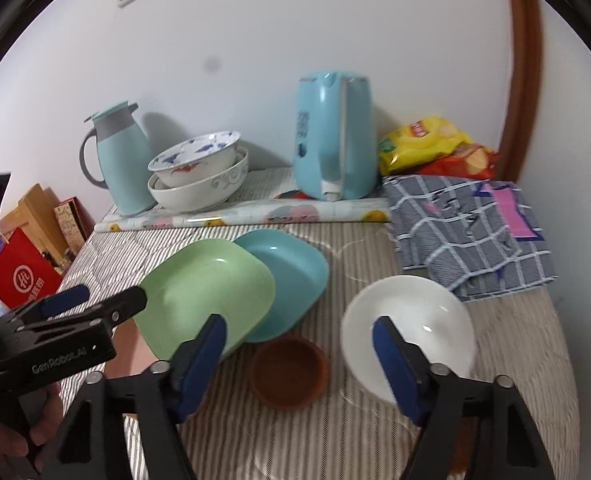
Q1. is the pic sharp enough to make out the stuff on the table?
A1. Yes, the items on the table are reasonably clear.

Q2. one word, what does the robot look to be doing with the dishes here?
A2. Sorting

Q3. Given the point at 197,174 and the point at 185,429, return the one closer to the camera.
A3. The point at 185,429

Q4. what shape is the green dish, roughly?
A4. Rounded rectangle

Q5. nearer the camera? the checked cloth at pixel 470,230 or the white bowl at pixel 410,330
A5. The white bowl

Q6. Camera-to-small brown bowl at pixel 290,370 range in m? No need to be exact.
A6. 0.20 meters

